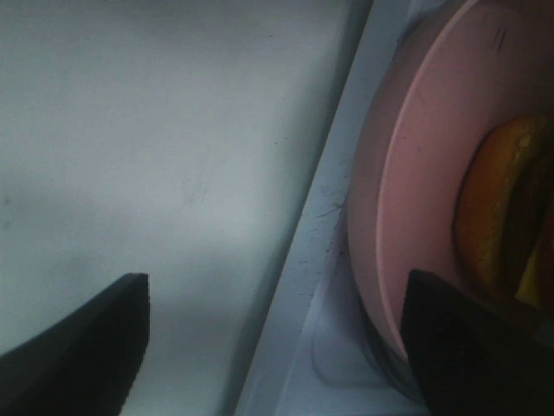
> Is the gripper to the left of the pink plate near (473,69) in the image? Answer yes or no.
Yes.
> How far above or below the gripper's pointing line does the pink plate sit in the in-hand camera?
5.0 cm up.
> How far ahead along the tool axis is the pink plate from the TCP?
13.4 cm.
